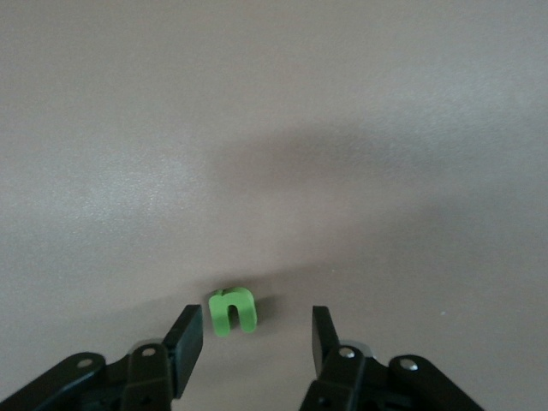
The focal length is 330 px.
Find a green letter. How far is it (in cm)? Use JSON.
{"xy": [238, 297], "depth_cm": 18.0}
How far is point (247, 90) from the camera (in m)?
0.176
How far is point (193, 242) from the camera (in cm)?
18.3
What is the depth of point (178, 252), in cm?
18.3
